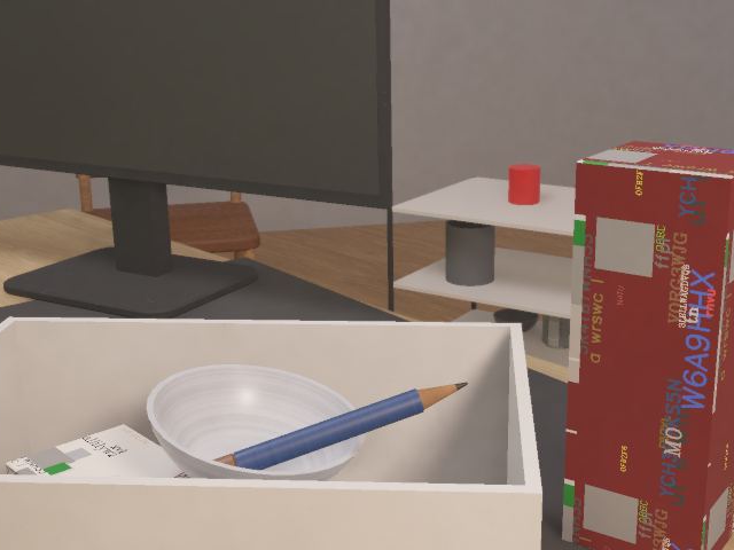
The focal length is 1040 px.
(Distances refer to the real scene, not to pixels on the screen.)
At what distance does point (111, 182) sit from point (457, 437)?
1.956 ft

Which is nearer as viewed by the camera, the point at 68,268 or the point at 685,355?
the point at 685,355

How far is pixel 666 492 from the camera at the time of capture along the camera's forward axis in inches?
21.46

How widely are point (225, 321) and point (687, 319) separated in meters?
0.259

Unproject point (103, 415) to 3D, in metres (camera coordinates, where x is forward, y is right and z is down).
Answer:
(0.629, -0.157, 0.084)

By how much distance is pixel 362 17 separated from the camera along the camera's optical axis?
87.3cm

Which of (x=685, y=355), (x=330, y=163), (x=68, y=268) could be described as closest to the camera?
(x=685, y=355)

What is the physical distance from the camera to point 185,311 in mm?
999

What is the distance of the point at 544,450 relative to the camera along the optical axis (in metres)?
0.703

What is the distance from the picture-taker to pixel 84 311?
3.326ft

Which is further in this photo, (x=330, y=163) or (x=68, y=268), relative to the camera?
(x=68, y=268)

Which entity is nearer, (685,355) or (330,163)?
(685,355)

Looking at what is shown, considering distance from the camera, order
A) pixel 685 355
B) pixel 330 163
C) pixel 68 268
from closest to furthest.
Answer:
pixel 685 355 → pixel 330 163 → pixel 68 268

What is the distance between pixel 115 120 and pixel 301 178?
8.72 inches

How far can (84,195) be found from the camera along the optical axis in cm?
269.9

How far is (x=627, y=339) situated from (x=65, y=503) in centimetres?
28.6

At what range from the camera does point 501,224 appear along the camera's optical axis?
5.365 ft

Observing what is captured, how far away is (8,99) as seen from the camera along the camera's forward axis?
3.642ft

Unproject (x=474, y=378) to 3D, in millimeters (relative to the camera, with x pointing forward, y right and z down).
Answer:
(599, 62, 60)

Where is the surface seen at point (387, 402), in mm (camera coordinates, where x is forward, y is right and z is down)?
(506, 10, 62)

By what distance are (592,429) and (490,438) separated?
69 mm

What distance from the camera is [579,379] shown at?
560mm

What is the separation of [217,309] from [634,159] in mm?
562
